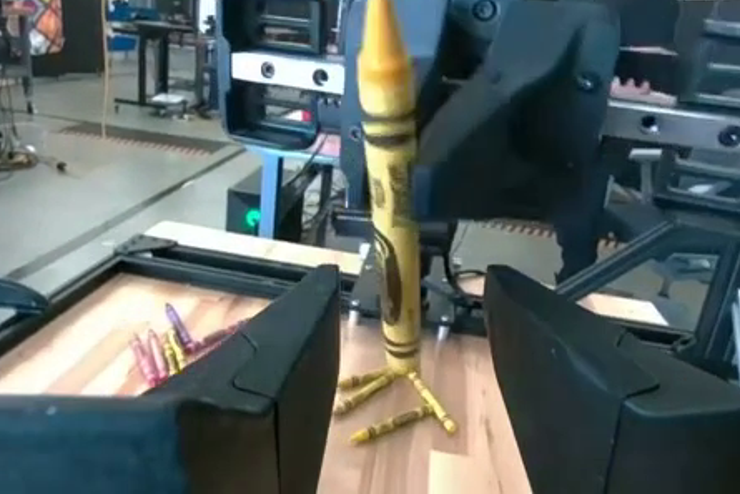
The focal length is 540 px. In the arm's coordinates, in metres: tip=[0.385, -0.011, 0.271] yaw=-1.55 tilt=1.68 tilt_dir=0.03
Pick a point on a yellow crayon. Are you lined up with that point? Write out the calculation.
Yellow crayon: pixel (384, 62)
Spot straight below the gripper: (420, 293)
Gap right in the picture ~ -0.013 m
Gap up in the picture ~ -0.021 m (measured in the arm's xy plane; from this camera angle, the point appears above the landing spot)
Picture right, in the arm's axes = (cos(yaw), sin(yaw)) = (cos(-1.55), sin(-1.55)) = (0.021, -1.000)
Picture up, in the arm's axes = (-sin(yaw), cos(yaw)) = (1.000, 0.021)
Move = gap right * picture right + gap up * picture up = -0.013 * (0.021, -1.000) + (-0.021) * (1.000, 0.021) = (-0.021, 0.013) m
Target = tip + move = (0.385, -0.011) + (-0.021, 0.013) = (0.364, 0.002) m
Distance to move = sqrt((-0.021)**2 + 0.013**2) = 0.025 m
Lined up (within 0.02 m)? 0.025 >= 0.02, so no
